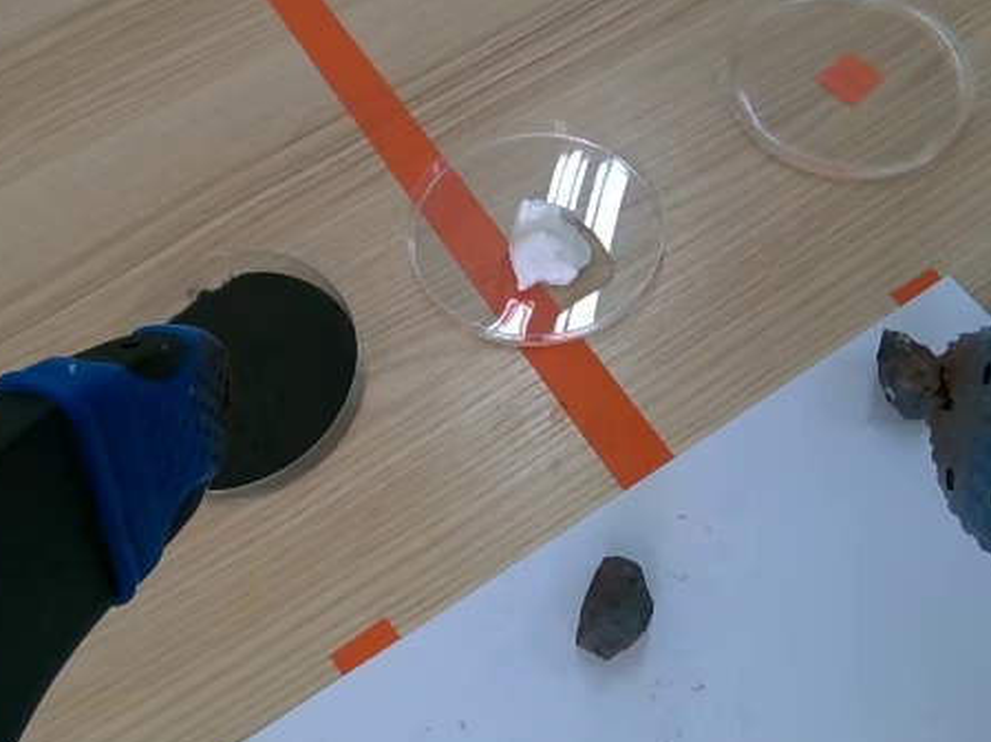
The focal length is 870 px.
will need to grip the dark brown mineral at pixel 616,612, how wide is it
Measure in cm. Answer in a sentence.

The real-world width of the dark brown mineral at pixel 616,612 is close to 1.9 centimetres.

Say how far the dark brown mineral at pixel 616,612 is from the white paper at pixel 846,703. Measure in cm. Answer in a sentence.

The dark brown mineral at pixel 616,612 and the white paper at pixel 846,703 are 7.0 centimetres apart.

